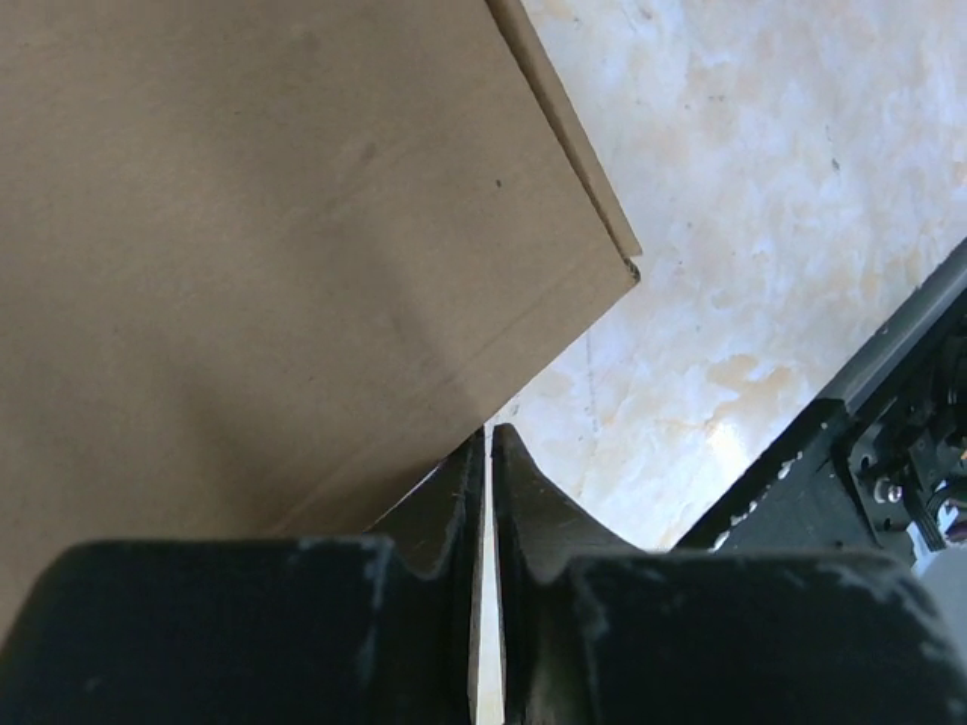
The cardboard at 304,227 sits 6.8 cm from the gripper's fingertips.
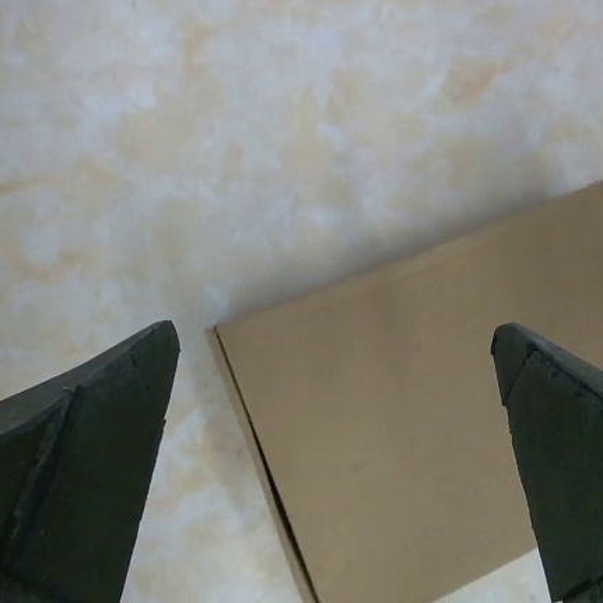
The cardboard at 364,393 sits 15.8 cm from the gripper's fingertips.
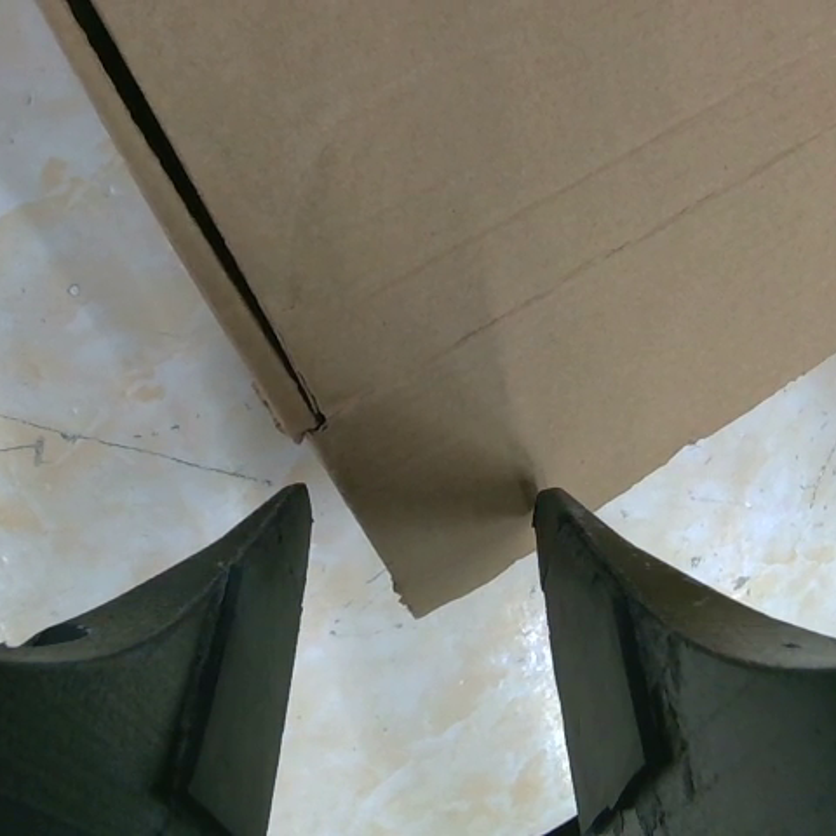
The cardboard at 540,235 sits 6.1 cm from the gripper's fingertips.
